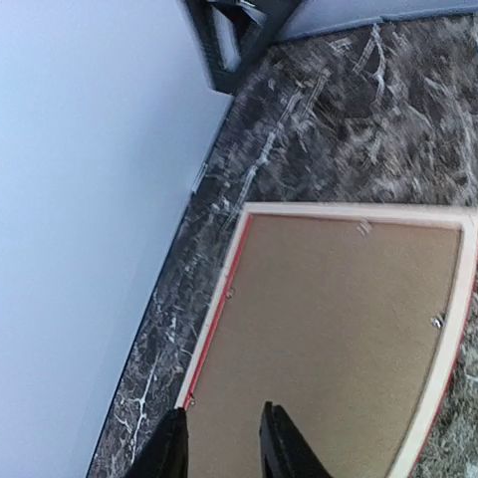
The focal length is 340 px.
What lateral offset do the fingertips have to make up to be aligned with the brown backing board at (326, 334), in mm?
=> I'd say 123 mm to the right.
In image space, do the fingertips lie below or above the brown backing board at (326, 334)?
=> In the picture, the fingertips are below the brown backing board at (326, 334).
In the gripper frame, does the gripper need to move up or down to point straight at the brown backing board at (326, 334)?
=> It's down in the gripper's frame.
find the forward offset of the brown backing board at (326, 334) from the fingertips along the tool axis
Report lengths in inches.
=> About 9.2 in.
